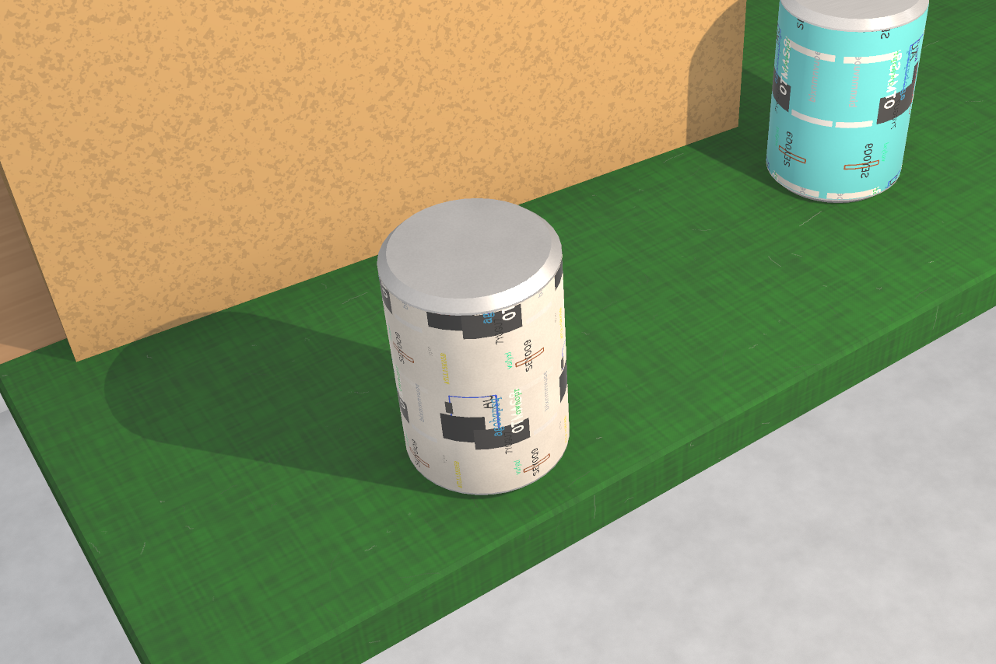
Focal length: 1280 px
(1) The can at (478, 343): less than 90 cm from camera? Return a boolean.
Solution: True
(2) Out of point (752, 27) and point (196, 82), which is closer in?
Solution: Point (196, 82)
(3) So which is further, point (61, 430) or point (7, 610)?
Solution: Point (7, 610)
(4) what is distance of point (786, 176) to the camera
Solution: 70.2 cm
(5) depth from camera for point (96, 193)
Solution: 59.3 cm
